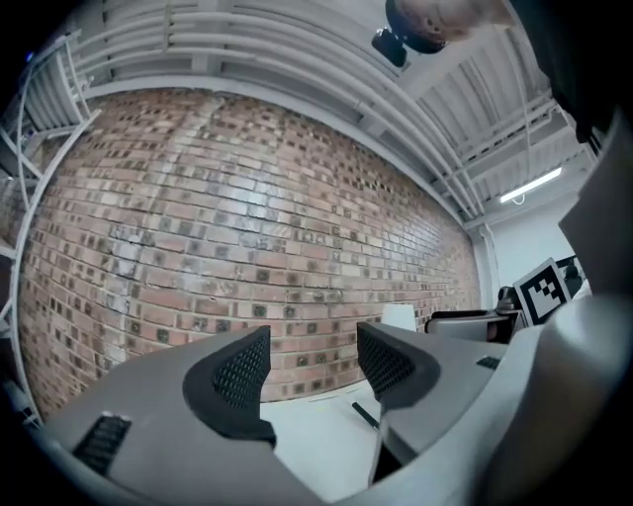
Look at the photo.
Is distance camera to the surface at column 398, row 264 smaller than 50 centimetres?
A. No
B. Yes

A

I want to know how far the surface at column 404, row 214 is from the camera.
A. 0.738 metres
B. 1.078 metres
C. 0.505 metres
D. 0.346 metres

B

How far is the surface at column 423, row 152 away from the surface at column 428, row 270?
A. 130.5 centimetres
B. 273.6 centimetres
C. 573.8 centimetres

A

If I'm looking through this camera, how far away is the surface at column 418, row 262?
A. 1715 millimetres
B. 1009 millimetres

B

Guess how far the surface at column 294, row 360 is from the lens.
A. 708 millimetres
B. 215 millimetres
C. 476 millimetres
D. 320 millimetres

C

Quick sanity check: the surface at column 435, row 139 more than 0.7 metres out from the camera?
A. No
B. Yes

B

